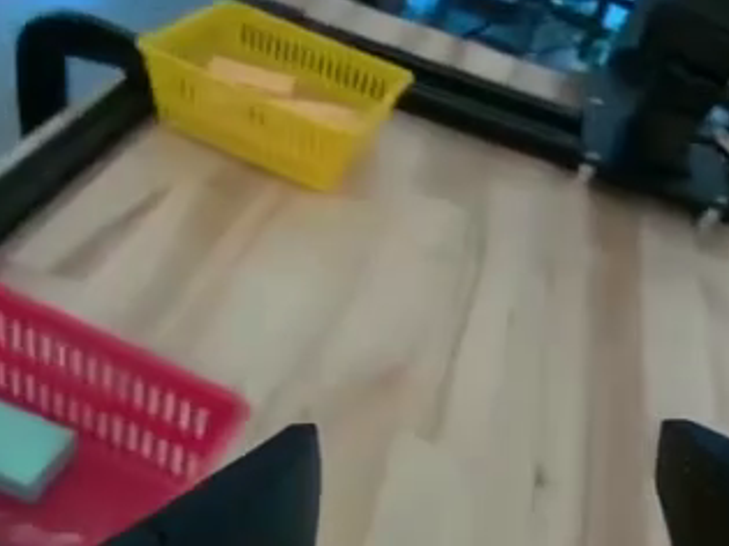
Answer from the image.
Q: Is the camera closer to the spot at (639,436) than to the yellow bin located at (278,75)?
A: Yes.
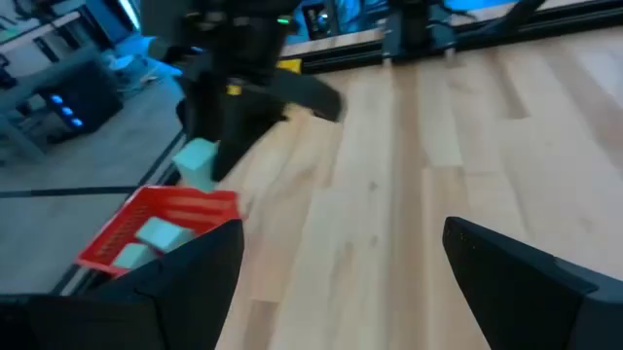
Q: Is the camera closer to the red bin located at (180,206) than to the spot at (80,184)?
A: Yes.
